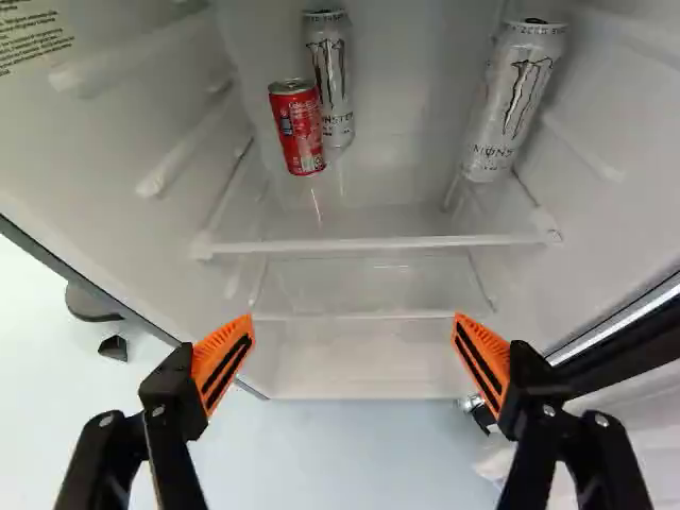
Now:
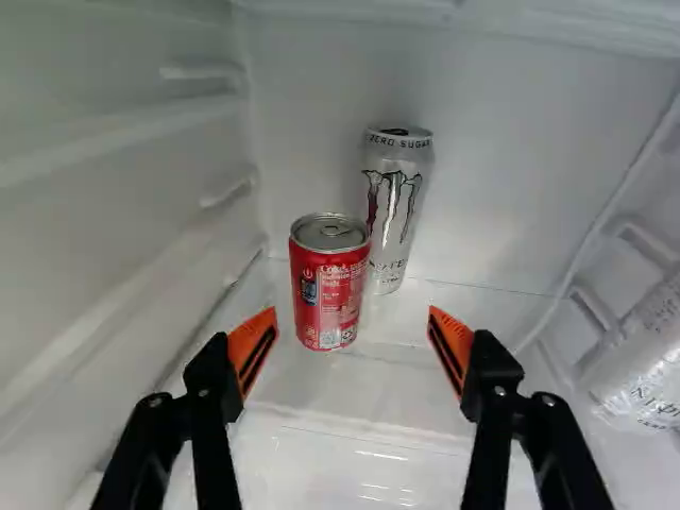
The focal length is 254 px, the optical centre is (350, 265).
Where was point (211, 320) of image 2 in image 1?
[234, 177]
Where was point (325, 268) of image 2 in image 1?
[291, 104]
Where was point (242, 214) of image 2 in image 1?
[234, 103]
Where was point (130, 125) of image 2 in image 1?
[166, 33]
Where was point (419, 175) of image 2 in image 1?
[341, 40]
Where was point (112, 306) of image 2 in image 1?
[184, 143]
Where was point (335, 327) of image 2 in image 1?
[308, 153]
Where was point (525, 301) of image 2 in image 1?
[449, 141]
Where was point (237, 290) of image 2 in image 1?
[245, 163]
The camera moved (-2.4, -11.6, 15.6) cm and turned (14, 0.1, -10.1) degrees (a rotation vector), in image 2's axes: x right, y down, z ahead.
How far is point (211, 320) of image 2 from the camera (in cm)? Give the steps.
In image 1: (234, 177)
Lens distortion: small
Without the rotation = (234, 177) rotated by (-14, -0.1, 10.1) degrees = (251, 224)
Shift in y = 224 − 320 = -96 px
Pixels from centre = 224 − 265 = -41 px
Depth = (focal length × move down − pixels from centre × move ahead) / shift = (254 × (-11.6) − (-41) × 15.6) / (-96) = (-2946.4 − (-639.6)) / (-96) = -2306.8 / (-96) = 24.0 cm
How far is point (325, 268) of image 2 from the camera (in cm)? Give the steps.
In image 1: (291, 104)
Lens distortion: small
Without the rotation = (291, 104) rotated by (-14, -0.1, 10.1) degrees = (318, 174)
Shift in y = 174 − 268 = -94 px
Pixels from centre = 174 − 265 = -91 px
Depth = (focal length × move down − pixels from centre × move ahead) / shift = (254 × (-11.6) − (-91) × 15.6) / (-94) = (-2946.4 − (-1419.6)) / (-94) = -1526.8 / (-94) = 16.2 cm
